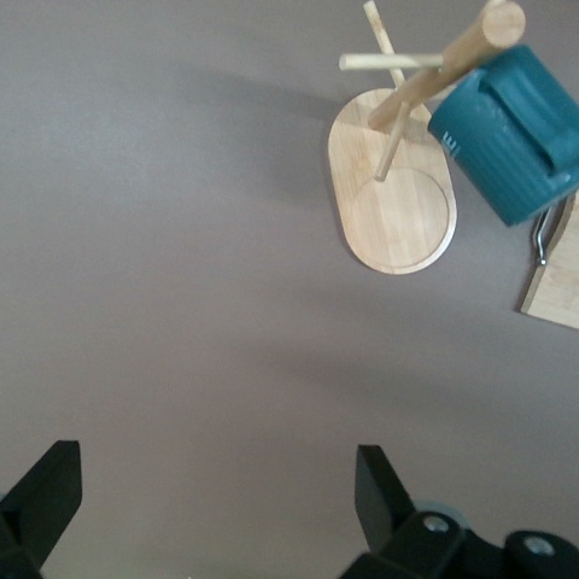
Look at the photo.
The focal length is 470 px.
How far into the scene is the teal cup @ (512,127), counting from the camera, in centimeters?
approx. 29.4 cm
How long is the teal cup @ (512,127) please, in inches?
approx. 4.0 in
